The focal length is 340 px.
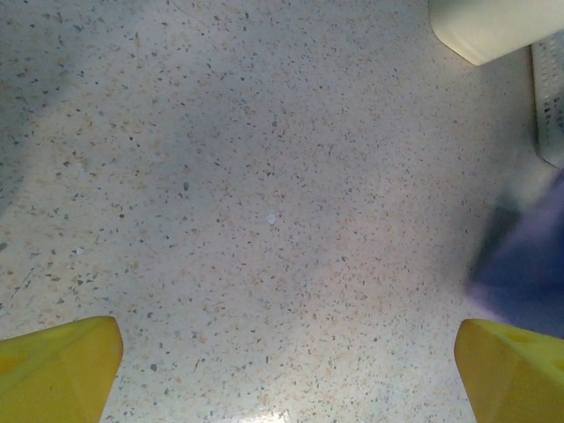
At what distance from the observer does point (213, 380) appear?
20.6cm

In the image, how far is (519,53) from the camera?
1.752 ft

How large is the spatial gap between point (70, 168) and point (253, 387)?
16.9 centimetres

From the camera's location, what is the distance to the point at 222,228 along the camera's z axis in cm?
22.2

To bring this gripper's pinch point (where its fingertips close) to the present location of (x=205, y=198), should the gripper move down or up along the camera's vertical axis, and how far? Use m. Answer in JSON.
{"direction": "up", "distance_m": 0.042}

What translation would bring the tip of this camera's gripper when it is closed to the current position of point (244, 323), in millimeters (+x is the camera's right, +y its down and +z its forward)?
(-25, 39, 129)

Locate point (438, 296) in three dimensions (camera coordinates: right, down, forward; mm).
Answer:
(154, 84, 337)

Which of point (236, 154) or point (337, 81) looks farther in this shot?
point (337, 81)

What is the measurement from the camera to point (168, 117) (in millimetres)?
212

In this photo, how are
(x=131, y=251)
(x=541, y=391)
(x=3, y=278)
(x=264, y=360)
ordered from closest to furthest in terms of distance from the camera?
(x=541, y=391)
(x=3, y=278)
(x=131, y=251)
(x=264, y=360)

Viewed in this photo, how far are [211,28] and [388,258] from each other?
232mm

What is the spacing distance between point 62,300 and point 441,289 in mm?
322

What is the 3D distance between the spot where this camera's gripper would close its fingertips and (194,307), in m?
0.13

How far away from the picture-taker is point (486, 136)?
436 millimetres

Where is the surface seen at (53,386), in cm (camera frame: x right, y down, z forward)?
(-4.7, 3.6, 6.9)

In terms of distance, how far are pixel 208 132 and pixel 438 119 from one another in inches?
10.83

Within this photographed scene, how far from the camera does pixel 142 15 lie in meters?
0.21

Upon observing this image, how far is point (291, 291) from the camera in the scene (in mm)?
244

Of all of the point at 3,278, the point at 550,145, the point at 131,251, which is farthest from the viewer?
the point at 550,145

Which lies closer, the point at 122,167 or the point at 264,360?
the point at 122,167

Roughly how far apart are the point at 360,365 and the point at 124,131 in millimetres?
239

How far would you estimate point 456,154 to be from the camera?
1.285ft

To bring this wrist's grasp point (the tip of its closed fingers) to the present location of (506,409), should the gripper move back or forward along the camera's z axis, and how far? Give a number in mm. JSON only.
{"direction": "back", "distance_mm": 19}

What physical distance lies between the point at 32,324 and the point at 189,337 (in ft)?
0.26

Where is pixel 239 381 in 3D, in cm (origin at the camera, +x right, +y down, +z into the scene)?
(-2.7, 10.7, 21.4)

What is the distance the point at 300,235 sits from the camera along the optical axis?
0.836 feet

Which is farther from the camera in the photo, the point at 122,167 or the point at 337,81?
the point at 337,81
